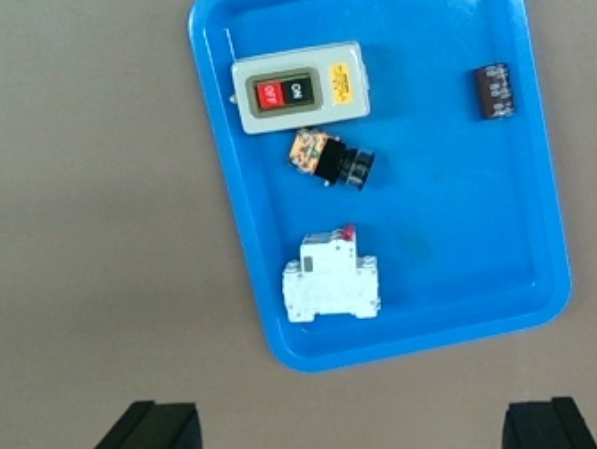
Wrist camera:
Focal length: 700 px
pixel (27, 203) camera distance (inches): 24.8
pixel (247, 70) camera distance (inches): 20.9
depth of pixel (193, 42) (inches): 21.8
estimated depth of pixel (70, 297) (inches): 25.5
